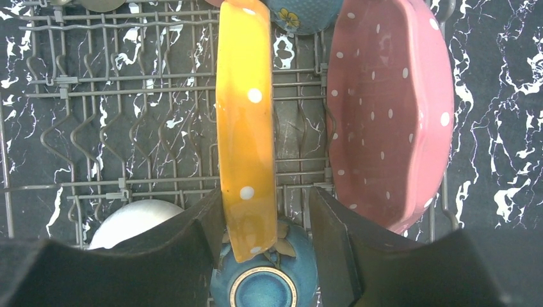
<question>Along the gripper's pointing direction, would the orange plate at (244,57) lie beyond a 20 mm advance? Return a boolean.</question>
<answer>True</answer>
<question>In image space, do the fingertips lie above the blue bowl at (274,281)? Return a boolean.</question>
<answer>True.</answer>
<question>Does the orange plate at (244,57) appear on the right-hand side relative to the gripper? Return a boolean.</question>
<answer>False</answer>
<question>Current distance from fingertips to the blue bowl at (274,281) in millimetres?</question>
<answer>135 mm.</answer>
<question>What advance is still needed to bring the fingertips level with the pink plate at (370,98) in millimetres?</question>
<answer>89 mm.</answer>
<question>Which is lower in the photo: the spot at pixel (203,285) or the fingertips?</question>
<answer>The spot at pixel (203,285).</answer>
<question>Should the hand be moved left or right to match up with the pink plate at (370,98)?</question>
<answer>Right.</answer>
